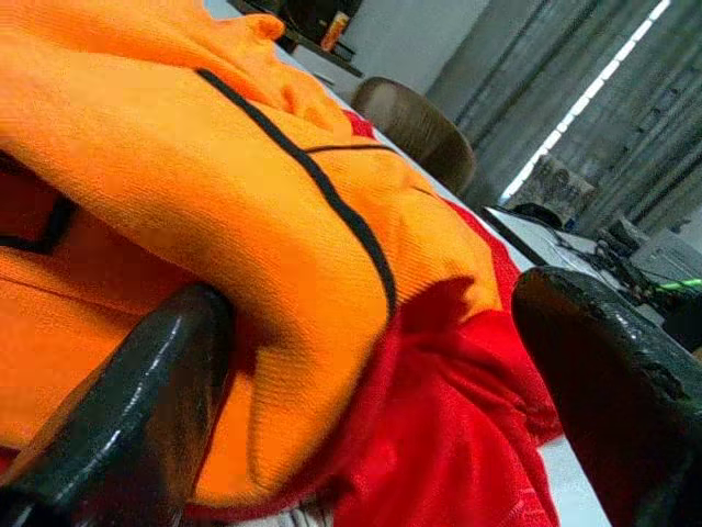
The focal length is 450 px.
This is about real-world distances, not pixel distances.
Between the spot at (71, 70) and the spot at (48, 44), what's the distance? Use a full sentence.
The spot at (48, 44) lies at a distance from the spot at (71, 70) of about 0.6in.

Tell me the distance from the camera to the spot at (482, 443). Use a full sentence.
The camera's distance to the spot at (482, 443) comes out to 7.1in.

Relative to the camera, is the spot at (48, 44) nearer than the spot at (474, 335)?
yep

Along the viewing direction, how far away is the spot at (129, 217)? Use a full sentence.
The distance between the lens and the spot at (129, 217) is 3.3in.

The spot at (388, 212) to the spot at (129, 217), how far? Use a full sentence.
From the spot at (388, 212) to the spot at (129, 217) it is 2.4in.

